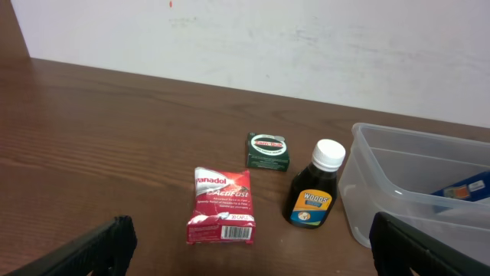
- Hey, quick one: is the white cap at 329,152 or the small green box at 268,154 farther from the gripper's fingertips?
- the small green box
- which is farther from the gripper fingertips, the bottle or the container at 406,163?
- the container
